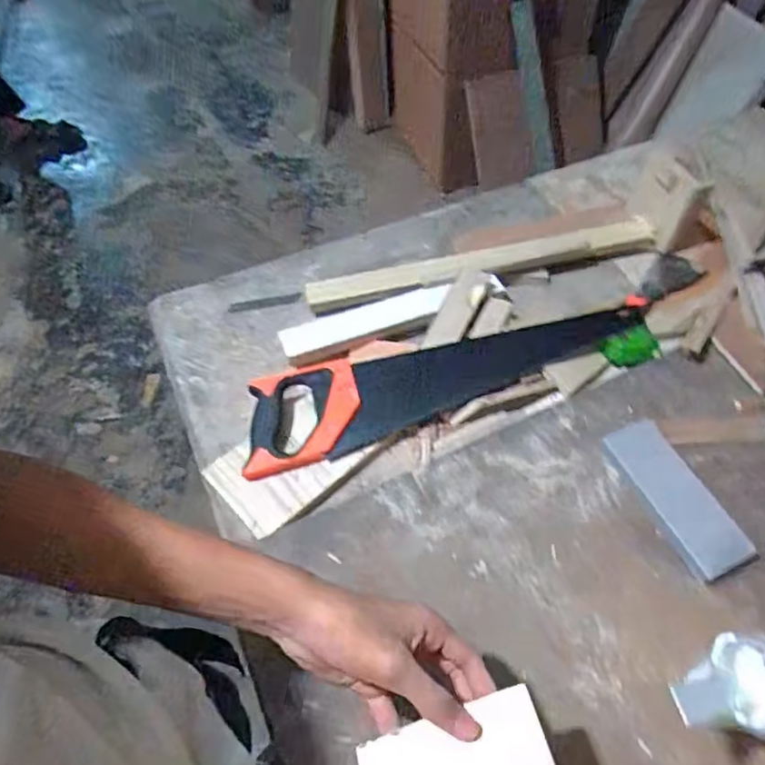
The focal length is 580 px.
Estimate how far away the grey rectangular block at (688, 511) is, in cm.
59.7
